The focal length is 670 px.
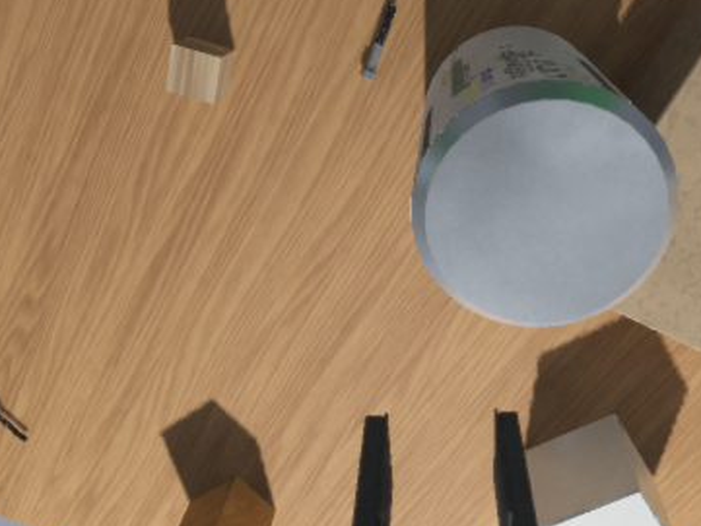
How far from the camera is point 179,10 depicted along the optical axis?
0.273 m

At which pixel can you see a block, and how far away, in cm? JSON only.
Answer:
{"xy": [199, 70], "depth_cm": 26.4}

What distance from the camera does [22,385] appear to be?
37.3 centimetres

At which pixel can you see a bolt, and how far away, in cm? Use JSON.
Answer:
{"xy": [379, 43], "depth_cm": 26.2}

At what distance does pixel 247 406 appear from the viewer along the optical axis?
0.362m

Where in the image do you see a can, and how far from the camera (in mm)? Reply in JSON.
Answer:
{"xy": [538, 183], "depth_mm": 171}

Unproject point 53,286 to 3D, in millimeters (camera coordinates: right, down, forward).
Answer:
(-139, 10, 342)

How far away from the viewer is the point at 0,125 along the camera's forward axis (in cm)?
30.7

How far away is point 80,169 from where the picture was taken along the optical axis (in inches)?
12.26

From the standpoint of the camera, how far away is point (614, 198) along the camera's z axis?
0.556ft

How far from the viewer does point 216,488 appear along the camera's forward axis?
1.276ft

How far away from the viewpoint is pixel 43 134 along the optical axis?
1.004 feet
